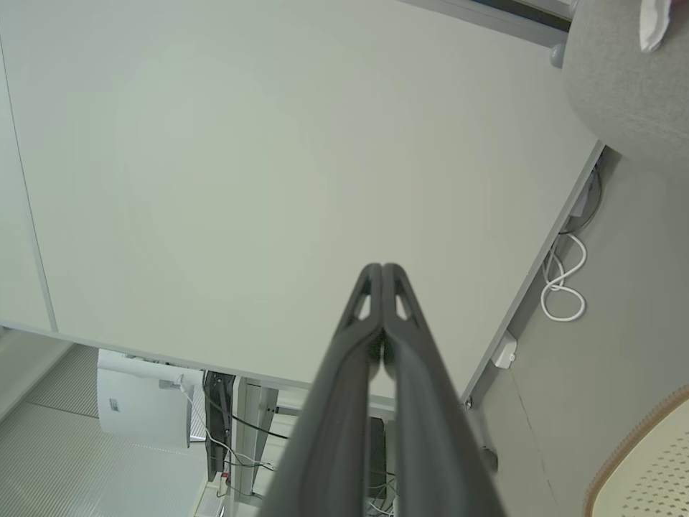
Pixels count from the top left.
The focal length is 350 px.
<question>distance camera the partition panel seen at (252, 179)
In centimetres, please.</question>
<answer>75.4 cm</answer>
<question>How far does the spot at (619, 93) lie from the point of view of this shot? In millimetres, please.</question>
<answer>252 mm</answer>
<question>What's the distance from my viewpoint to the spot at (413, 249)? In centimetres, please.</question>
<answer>80.0 cm</answer>
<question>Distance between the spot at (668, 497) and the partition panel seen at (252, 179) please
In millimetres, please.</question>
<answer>848 mm</answer>
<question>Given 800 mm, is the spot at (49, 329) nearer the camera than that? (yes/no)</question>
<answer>no</answer>
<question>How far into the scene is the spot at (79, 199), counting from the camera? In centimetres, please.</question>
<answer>81.4 cm</answer>
